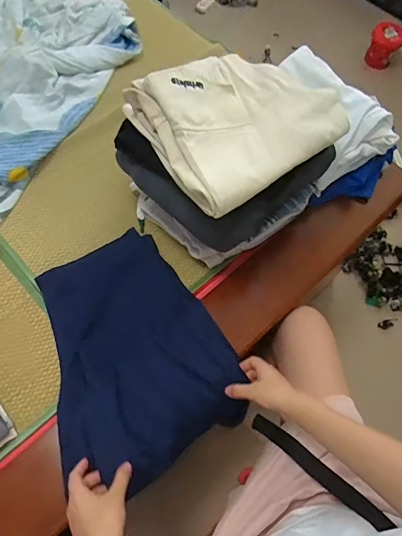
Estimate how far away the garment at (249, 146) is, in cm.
61.9
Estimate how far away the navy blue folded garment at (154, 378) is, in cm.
66.4
